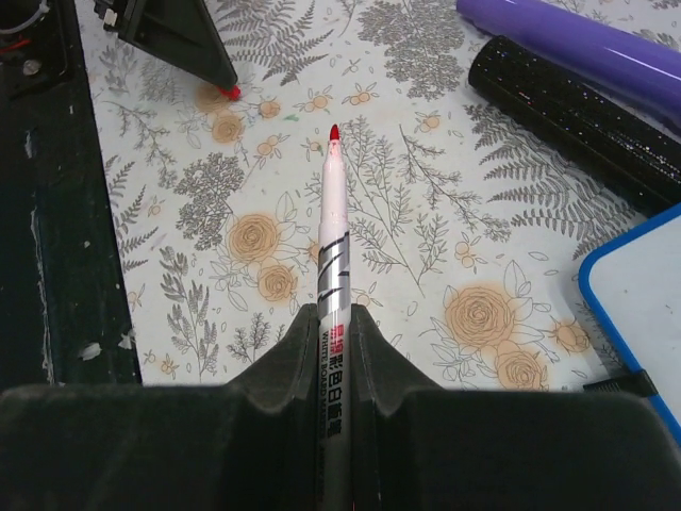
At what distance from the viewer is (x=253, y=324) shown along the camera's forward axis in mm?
295

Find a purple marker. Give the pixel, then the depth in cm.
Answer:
(575,48), 29.2 cm

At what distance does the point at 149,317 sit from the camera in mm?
310

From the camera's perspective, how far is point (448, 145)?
0.313 metres

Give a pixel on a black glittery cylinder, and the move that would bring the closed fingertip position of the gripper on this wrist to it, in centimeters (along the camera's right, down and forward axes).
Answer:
(581, 112), offset (15.6, -11.4, 11.7)

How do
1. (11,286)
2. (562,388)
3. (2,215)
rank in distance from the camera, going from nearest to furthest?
(562,388), (11,286), (2,215)

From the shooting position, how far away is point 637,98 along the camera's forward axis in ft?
0.929

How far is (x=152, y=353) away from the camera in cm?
30.1

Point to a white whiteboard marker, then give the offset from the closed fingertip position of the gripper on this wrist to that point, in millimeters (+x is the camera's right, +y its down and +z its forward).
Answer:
(332,250), offset (-1, -22, -24)

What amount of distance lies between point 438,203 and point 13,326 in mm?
345

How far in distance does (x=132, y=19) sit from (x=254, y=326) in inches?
9.16

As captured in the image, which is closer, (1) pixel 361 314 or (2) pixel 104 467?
(2) pixel 104 467

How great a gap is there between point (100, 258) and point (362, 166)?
0.224 m

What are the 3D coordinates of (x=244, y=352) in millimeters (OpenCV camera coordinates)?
(-67, 64, 290)

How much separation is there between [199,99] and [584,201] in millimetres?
321

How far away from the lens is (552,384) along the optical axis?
0.251 m

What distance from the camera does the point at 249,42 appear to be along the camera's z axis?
381 mm

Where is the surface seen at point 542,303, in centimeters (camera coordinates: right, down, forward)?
(12.9, 2.8, 26.6)

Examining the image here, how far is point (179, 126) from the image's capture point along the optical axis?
14.32 inches

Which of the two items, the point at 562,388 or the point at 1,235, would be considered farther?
the point at 1,235
